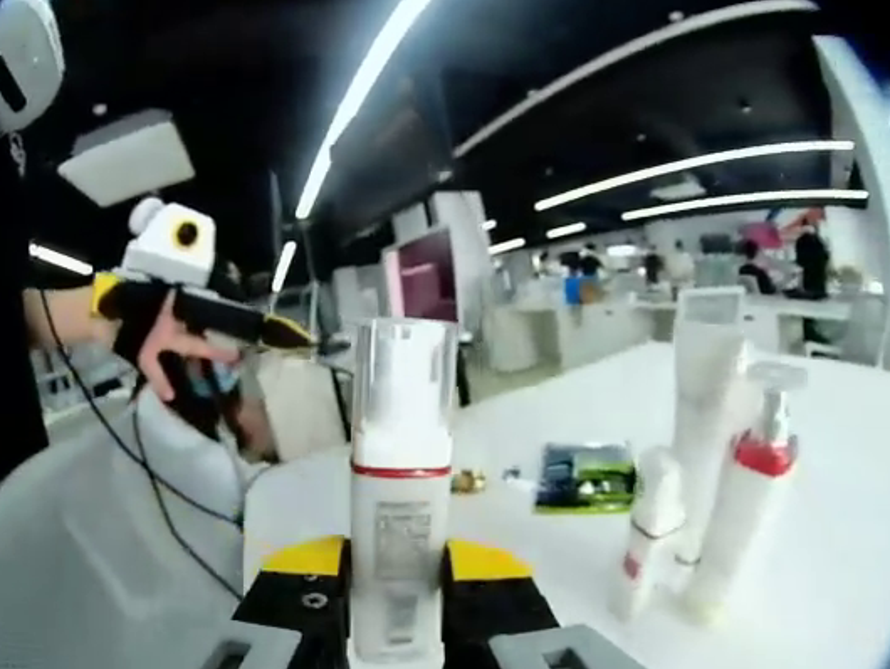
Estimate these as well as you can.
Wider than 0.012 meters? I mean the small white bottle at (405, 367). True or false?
True

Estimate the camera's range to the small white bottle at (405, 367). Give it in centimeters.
Its depth is about 8.9 centimeters.

